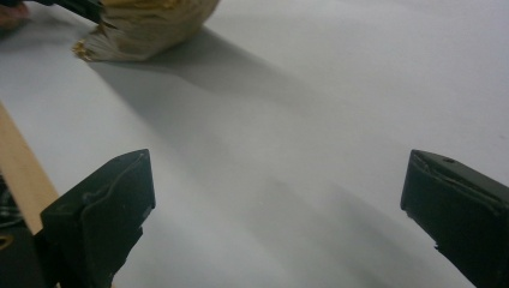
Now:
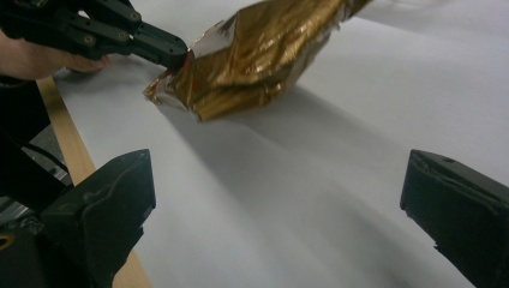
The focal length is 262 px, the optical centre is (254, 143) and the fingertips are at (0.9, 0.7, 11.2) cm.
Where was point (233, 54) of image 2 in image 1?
out of view
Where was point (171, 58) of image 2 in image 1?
[99, 10]
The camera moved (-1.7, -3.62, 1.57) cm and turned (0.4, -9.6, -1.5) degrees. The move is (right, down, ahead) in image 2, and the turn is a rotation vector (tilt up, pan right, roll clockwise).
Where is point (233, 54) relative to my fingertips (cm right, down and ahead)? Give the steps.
Match in image 1: out of view, so can't triangulate
Estimated depth ≈ 12.0 cm
Right of the camera = (x − centre x) × depth ÷ focal length = (233 − 254) × 12.0 ÷ 262 = -1.0 cm
Down from the camera = (y − centre y) × depth ÷ focal length = (54 − 143) × 12.0 ÷ 262 = -4.1 cm
Offset = (right, down, depth) − fingertips = (-1.0, -4.1, 12.0) − (0.9, 0.7, 11.2) = (-1.9, -4.8, 0.8) cm
Between the fingers? no
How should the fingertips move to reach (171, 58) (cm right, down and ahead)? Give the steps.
Match in image 1: (99, 10)
Lens distortion: small
Without the rotation = (99, 10) rotated by (-0.4, 9.6, 1.5) degrees = (157, 19)
Shift in y = 19 − 58 = -39 px
Pixels from centre = 19 − 143 = -124 px
Depth = (focal length × move down − pixels from centre × move ahead) ÷ shift = (262 × (-3.62) − (-124) × 1.57) ÷ (-39) = (-948.44 − (-194.68)) ÷ (-39) = -753.76 ÷ (-39) = 19.3 cm
Right of the camera = (x − centre x) × depth ÷ focal length = (171 − 254) × 19.3 ÷ 262 = -6.1 cm
Down from the camera = (y − centre y) × depth ÷ focal length = (58 − 143) × 19.3 ÷ 262 = -6.3 cm
Offset = (right, down, depth) − fingertips = (-6.1, -6.3, 19.3) − (0.9, 0.7, 11.2) = (-7.0, -7.0, 8.1) cm
Between the fingers? no
